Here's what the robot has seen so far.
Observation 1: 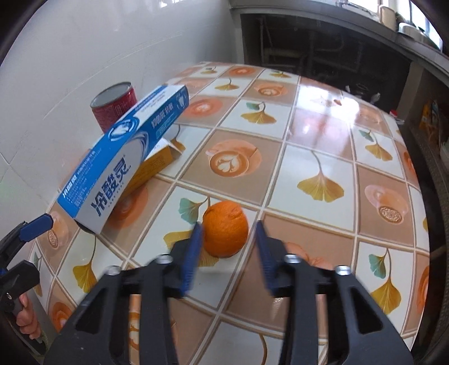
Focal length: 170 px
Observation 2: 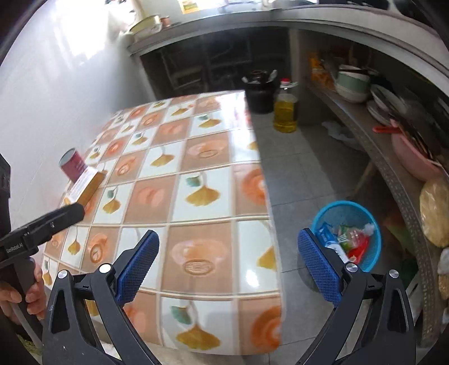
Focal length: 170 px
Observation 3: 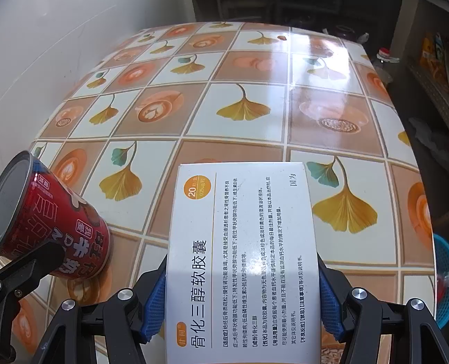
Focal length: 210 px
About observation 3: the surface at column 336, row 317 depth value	6.2 centimetres
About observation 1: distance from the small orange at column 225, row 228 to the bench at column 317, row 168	14.0 centimetres
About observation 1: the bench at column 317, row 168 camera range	18.7 centimetres
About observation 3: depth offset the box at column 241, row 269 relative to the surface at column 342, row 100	-13.3 centimetres
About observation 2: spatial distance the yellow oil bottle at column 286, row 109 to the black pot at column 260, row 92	26.9 centimetres
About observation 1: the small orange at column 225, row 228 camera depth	11.2 centimetres
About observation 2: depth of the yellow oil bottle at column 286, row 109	94.2 centimetres
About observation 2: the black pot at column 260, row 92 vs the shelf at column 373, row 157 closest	The shelf
